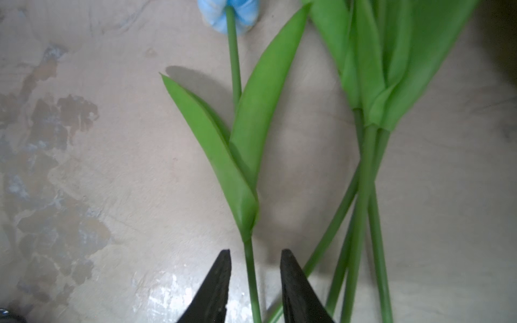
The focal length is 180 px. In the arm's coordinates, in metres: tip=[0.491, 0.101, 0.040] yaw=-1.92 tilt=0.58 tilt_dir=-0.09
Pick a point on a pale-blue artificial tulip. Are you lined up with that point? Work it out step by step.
Pale-blue artificial tulip: pixel (234, 55)
Going straight down, the gripper lands at: (255, 259)
Offset right in the picture: about -0.012 m
Offset up in the picture: about 0.108 m
Picture right, in the arm's axes = (cos(yaw), sin(yaw)) = (cos(-1.92), sin(-1.92)) = (-0.342, -0.940)
Picture up, in the arm's axes = (-sin(yaw), cos(yaw)) = (0.940, -0.342)
Move = offset right * picture right + offset up * picture up = -0.012 * (-0.342, -0.940) + 0.108 * (0.940, -0.342) = (0.106, -0.026) m
New position = tip + move = (0.491, 0.101) + (0.106, -0.026) = (0.597, 0.075) m
Distance to move = sqrt(0.106^2 + (-0.026)^2) = 0.109 m
Lined up (within 0.02 m)? 0.109 >= 0.02, so no
